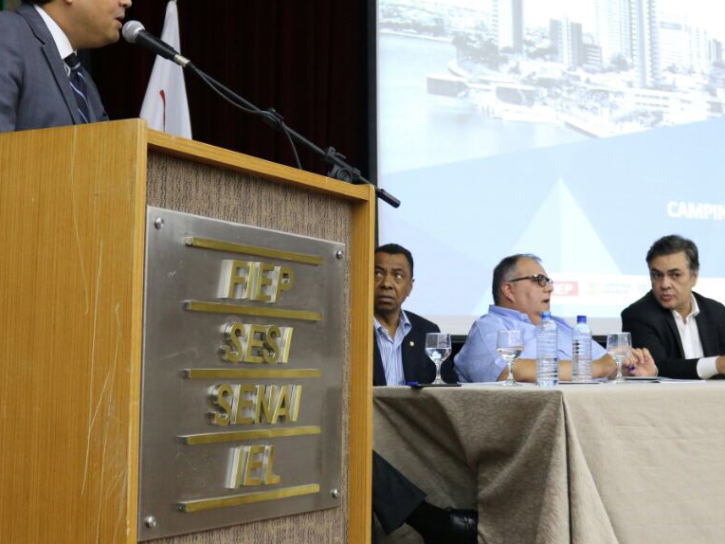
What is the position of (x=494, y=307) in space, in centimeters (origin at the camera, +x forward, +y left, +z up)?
(319, -39, -11)

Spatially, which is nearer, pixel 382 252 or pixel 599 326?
pixel 382 252

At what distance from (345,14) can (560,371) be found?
233 centimetres

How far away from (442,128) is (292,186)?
3.35m

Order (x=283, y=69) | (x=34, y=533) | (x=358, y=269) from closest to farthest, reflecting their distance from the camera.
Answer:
(x=34, y=533) < (x=358, y=269) < (x=283, y=69)

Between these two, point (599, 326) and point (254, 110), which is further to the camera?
point (599, 326)

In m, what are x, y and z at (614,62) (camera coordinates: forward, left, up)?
(4.93, -1.17, 0.98)

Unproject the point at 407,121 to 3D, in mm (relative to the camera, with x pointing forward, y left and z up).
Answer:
(4477, -190, 629)

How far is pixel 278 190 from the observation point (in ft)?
4.04

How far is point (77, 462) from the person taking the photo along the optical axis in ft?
3.19

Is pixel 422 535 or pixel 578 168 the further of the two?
pixel 578 168

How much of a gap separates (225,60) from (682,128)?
7.30 ft

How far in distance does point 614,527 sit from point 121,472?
1.07 metres

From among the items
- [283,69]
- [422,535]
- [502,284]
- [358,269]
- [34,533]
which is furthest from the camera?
[283,69]

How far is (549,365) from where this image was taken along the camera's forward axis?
2.31 m

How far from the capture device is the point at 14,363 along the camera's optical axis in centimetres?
101

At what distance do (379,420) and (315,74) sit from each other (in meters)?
2.34

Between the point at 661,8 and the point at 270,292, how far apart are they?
4364 millimetres

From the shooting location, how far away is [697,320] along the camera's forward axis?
3.50 m

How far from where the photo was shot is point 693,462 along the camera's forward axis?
1848 millimetres

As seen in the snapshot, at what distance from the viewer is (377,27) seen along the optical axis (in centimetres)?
448

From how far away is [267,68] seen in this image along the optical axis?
4338mm

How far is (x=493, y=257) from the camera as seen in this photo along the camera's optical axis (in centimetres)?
457
